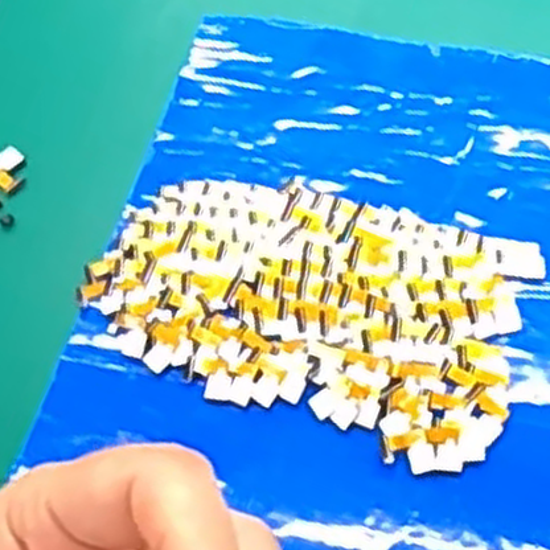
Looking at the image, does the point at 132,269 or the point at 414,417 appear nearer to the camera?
the point at 414,417

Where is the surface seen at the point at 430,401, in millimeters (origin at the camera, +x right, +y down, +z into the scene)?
(54, 43, 328)

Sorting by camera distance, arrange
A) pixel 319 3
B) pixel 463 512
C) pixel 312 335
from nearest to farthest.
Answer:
pixel 463 512 → pixel 312 335 → pixel 319 3

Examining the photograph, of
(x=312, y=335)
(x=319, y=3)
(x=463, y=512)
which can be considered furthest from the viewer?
(x=319, y=3)

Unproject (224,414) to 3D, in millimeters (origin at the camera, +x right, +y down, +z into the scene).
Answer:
(-17, 49, 342)

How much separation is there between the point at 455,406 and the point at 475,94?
0.460 ft

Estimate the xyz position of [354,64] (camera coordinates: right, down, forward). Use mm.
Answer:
(35, -91, 413)

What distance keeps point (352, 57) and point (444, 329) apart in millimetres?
138

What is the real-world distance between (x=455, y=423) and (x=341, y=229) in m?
0.089

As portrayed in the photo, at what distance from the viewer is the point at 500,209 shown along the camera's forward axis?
0.364 m

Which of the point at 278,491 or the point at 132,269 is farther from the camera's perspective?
the point at 132,269

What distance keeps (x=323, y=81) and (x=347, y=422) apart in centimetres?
15.5

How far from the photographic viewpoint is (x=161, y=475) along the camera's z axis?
0.182 meters

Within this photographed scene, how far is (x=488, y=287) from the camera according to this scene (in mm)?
347

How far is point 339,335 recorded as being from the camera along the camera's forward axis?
347mm

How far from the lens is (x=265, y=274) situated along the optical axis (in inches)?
14.34

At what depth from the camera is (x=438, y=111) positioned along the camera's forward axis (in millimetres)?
394

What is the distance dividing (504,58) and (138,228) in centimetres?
16.7

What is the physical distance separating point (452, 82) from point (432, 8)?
0.042 metres

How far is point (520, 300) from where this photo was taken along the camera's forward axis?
343 millimetres

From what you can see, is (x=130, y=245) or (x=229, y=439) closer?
(x=229, y=439)

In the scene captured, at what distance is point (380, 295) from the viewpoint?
35.2 centimetres

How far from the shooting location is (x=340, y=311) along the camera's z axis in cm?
35.1
